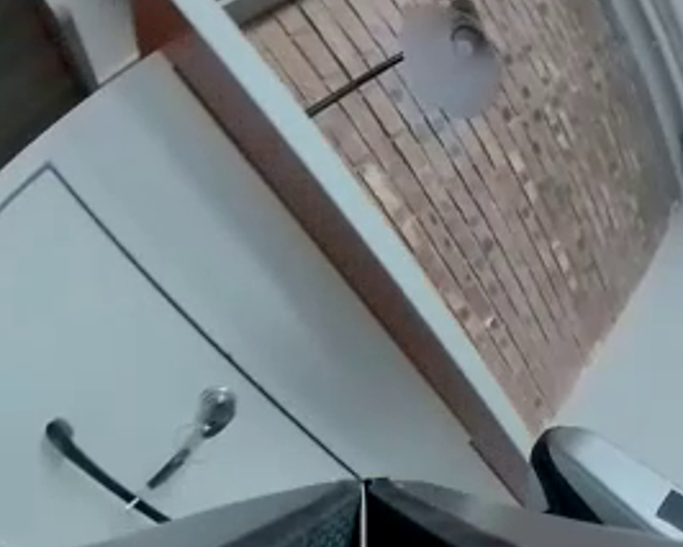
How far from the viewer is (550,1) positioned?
3.463 feet

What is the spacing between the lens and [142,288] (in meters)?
0.186

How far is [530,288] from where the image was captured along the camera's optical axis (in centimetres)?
107.8

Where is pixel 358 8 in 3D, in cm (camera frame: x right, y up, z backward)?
(3.4, 60.9, -80.0)

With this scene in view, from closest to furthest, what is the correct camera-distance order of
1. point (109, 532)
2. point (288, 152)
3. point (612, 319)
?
1. point (288, 152)
2. point (109, 532)
3. point (612, 319)

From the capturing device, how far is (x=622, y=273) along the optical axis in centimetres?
129.5

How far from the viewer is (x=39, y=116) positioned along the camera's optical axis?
1.578 ft

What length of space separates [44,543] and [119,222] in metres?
0.189

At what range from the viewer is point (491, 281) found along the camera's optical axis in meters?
1.011

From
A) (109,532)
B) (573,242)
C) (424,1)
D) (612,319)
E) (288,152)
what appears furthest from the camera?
(612,319)

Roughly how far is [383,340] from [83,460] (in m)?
0.180

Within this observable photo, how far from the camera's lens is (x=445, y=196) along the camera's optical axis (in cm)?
92.8

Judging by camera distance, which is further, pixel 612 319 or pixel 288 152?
pixel 612 319

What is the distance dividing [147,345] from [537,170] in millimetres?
1158

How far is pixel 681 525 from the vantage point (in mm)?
104

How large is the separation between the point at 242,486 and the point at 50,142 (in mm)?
214

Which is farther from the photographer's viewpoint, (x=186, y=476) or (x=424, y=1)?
(x=424, y=1)

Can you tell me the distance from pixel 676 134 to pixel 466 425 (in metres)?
2.128

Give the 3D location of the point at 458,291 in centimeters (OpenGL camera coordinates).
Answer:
(29.8, -4.5, -96.4)

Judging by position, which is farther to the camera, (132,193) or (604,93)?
(604,93)

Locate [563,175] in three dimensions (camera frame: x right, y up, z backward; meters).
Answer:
(0.698, 0.314, -1.109)

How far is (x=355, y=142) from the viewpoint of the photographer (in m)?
0.822

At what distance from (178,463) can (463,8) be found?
647 mm
